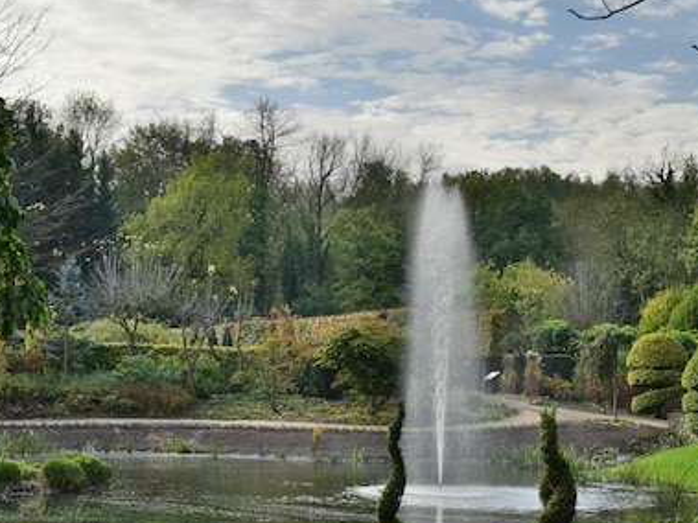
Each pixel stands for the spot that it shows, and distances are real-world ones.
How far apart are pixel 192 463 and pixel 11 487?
17.7 ft

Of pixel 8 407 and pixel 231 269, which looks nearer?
pixel 8 407

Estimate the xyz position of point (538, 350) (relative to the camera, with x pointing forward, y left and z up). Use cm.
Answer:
(3401, -573, -270)

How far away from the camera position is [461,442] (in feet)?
79.8

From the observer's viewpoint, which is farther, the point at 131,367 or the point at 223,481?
the point at 131,367

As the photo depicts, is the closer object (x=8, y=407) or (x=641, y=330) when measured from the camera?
(x=8, y=407)

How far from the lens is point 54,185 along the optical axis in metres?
41.7

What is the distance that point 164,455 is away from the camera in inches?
894

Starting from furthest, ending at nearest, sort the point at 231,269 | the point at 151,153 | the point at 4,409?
1. the point at 151,153
2. the point at 231,269
3. the point at 4,409

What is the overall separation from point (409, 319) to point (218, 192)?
10.7 meters

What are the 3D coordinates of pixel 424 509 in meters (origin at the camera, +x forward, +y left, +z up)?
(14.87, -1.00, -3.27)

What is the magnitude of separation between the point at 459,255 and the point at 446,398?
41.3 feet

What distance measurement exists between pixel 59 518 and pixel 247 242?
30930mm

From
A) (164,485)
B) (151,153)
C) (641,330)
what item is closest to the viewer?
(164,485)

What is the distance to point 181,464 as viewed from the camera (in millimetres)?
20726

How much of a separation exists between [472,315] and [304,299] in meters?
9.95

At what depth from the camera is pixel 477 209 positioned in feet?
155

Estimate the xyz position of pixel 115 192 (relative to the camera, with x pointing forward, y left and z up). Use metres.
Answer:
(50.85, 10.52, 3.11)

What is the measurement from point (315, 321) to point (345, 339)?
9780 millimetres

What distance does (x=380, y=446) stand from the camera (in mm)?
24192

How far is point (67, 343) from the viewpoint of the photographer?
29533 mm

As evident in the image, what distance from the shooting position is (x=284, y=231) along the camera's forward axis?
1856 inches

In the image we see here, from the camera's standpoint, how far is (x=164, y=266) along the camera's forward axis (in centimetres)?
4112
